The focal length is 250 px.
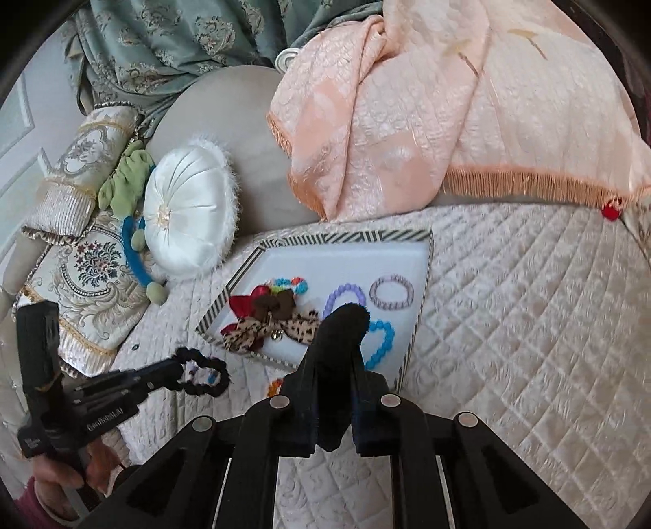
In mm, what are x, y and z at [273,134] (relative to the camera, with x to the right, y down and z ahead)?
(-120, -341, 470)

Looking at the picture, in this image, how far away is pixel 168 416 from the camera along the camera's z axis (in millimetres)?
300

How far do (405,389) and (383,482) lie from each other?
0.313ft

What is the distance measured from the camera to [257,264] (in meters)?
0.483

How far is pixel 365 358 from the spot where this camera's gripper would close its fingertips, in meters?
0.148

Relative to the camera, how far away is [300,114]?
406mm

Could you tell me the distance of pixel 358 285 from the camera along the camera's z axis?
0.350 metres

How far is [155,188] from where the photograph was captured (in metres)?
0.535

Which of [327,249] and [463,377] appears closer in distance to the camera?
[463,377]

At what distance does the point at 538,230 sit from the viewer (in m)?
0.281

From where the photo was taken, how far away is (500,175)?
0.315 meters

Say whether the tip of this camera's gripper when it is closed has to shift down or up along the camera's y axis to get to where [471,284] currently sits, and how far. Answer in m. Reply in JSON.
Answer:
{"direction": "up", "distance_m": 0.043}

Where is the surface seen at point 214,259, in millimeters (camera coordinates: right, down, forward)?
(-272, -72, 558)

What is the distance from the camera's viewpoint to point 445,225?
37.8 centimetres

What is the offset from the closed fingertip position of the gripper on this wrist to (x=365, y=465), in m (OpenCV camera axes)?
(0.033, 0.120, 0.053)

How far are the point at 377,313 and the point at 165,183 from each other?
0.607 metres

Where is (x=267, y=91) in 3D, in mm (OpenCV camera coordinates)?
(-136, -449, 428)

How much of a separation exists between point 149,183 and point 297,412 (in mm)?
796

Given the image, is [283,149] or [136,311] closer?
[283,149]

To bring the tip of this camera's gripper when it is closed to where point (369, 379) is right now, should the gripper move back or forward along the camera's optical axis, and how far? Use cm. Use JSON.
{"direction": "back", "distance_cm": 4.1}

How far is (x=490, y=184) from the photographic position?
0.332 metres

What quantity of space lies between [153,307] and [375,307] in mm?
654

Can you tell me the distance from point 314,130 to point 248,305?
0.335m

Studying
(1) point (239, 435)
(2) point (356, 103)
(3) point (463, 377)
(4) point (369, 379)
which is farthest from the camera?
(2) point (356, 103)

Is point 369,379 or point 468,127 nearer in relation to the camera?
point 369,379

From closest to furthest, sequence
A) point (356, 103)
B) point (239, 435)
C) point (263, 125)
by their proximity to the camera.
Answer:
point (239, 435)
point (356, 103)
point (263, 125)

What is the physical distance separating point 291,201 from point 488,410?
569 mm
